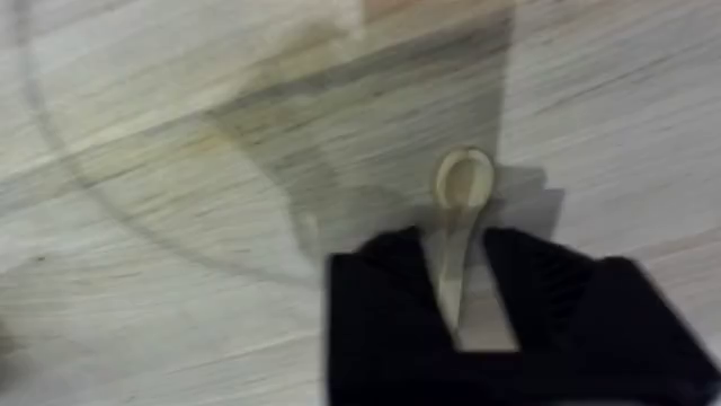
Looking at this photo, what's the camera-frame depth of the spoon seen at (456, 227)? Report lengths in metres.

About 0.20 metres.

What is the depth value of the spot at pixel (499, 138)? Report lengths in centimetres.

Depth: 18 centimetres.

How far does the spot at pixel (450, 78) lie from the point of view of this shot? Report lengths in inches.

The spot at pixel (450, 78) sits about 7 inches away.

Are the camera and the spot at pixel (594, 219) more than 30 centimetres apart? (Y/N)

N.

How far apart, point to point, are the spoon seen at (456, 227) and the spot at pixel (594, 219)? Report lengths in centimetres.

My estimate is 7 centimetres.

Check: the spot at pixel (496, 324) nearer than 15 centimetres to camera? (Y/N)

N.

